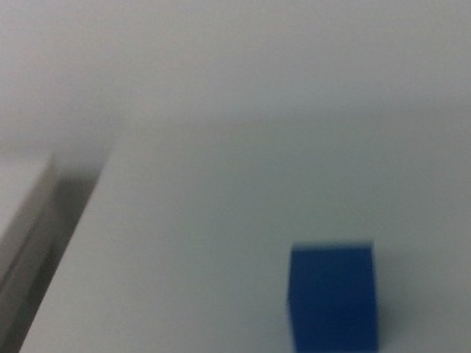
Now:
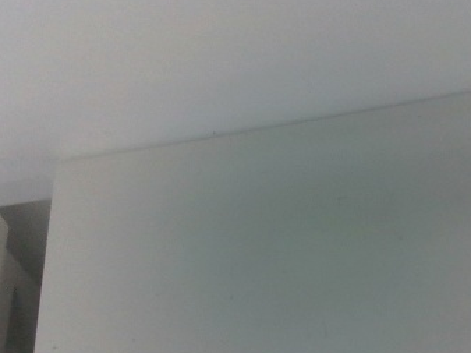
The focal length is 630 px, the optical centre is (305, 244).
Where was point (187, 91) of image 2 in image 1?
[265, 52]
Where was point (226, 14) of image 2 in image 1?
out of view
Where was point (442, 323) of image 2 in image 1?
out of view
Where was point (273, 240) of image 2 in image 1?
[338, 204]
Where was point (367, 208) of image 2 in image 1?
[453, 184]
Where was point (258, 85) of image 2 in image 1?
[342, 55]
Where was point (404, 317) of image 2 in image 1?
out of view
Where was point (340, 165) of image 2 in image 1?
[424, 147]
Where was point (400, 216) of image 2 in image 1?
out of view
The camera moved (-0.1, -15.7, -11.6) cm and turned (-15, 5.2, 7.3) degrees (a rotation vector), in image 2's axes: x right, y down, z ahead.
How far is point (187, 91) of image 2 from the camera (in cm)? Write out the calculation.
In image 1: (265, 52)
Lens distortion: small
With the camera's turn undone = (265, 52) rotated by (15, -5.2, -7.3) degrees = (159, -141)
Disparity in y = -141 − 91 = -232 px
Pixels from centre = -141 − 244 = -385 px
Depth = (focal length × move down − pixels from centre × move ahead) ÷ disparity = (630 × (-15.7) − (-385) × (-11.6)) ÷ (-232) = (-9891 − 4466) ÷ (-232) = -14357 ÷ (-232) = 61.9 cm
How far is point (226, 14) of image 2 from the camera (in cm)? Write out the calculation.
In image 1: out of view, so can't triangulate
Estimated depth ≈ 56.0 cm
